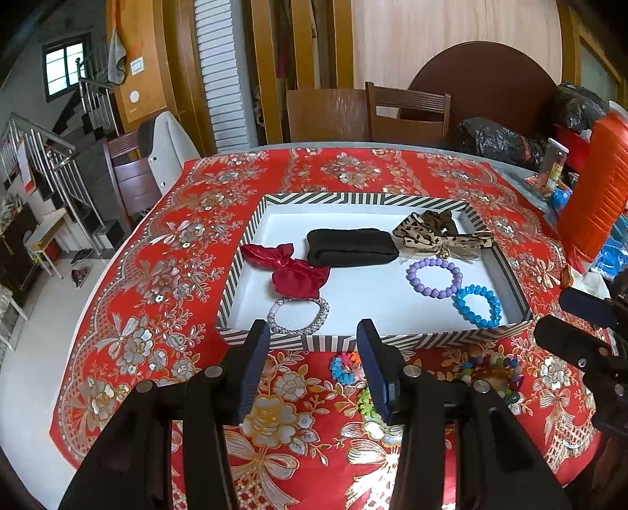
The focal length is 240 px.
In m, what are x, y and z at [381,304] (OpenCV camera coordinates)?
(0.071, 0.043, 0.249)

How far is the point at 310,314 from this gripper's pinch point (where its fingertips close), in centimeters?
11.4

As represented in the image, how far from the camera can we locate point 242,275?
26.6cm

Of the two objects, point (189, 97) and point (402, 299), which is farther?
point (189, 97)

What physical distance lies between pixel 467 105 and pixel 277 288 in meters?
1.232

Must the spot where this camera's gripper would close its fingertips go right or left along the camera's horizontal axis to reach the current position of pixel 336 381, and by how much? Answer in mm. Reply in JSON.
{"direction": "right", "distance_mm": 20}

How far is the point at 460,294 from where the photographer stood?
23.9 centimetres

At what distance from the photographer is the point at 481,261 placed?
28.2cm

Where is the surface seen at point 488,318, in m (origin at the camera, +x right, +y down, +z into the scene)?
(0.200, 0.063, 0.220)

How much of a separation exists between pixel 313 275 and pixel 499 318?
0.224 m

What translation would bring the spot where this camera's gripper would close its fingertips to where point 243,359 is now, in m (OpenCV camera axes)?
(-0.027, 0.002, -0.046)

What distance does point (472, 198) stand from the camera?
0.405m

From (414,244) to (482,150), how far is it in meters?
0.752

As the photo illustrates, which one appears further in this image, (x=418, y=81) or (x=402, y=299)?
(x=418, y=81)

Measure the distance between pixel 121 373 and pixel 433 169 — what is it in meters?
0.688

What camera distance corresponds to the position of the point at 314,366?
0.682 feet

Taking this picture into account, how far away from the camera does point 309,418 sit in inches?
6.83

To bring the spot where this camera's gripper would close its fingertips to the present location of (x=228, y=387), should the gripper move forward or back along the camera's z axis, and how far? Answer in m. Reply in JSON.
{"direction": "back", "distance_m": 0.061}

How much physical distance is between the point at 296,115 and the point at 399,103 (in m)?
0.455

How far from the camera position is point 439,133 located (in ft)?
2.781

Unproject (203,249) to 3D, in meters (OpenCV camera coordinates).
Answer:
(-0.163, -0.021, 0.329)

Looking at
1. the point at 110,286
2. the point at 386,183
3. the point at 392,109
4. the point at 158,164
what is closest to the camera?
the point at 110,286

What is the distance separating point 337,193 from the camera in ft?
1.122

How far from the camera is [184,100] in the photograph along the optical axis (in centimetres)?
83.5

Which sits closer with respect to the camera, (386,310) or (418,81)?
(386,310)

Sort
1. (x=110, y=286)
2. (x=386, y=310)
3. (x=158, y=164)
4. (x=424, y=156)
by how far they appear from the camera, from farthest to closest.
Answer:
(x=158, y=164)
(x=424, y=156)
(x=110, y=286)
(x=386, y=310)

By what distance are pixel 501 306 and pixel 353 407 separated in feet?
0.707
